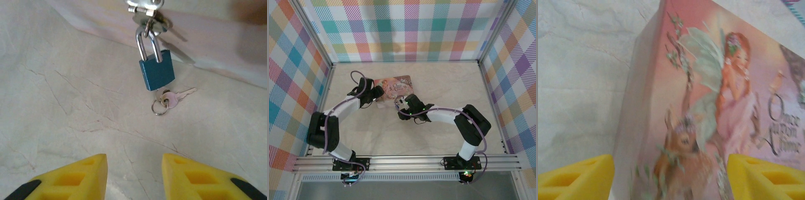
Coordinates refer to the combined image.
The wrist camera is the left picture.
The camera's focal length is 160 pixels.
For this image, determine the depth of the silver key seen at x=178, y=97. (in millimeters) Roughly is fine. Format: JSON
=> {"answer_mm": 139}
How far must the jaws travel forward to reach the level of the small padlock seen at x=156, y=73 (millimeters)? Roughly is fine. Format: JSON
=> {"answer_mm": 48}
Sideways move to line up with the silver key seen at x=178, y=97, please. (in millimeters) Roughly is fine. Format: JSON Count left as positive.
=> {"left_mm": -37}
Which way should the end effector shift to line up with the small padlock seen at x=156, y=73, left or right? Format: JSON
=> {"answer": "right"}
